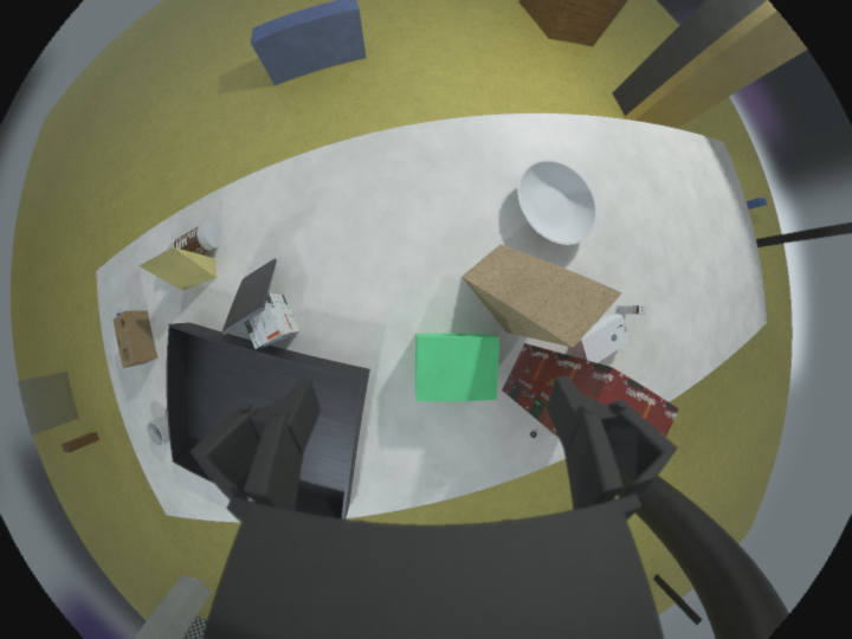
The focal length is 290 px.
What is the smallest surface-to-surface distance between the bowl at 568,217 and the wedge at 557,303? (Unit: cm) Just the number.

4.4

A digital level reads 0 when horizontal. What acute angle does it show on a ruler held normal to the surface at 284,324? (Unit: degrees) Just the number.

0

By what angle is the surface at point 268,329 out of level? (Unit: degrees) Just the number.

0

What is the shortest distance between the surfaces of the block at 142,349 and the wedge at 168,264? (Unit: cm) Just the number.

11.1

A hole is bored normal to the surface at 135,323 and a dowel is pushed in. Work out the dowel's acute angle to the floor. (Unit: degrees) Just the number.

0

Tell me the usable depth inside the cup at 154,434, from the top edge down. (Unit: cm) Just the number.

3.1

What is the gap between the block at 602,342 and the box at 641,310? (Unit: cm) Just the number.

1.2

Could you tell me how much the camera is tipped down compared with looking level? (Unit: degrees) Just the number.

86

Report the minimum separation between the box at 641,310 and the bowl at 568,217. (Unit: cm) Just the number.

13.1

